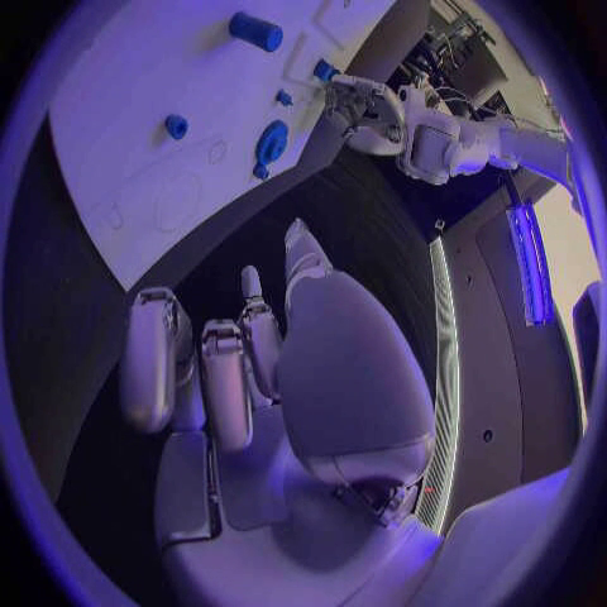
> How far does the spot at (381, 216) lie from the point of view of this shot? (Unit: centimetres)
157.4 centimetres.
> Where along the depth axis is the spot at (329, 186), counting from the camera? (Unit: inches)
50.7 inches.
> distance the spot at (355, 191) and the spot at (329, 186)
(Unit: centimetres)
38.1 centimetres.
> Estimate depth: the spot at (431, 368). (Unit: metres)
1.214 metres.
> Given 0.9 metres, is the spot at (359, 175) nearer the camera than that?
No.
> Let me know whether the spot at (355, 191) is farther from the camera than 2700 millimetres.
No.
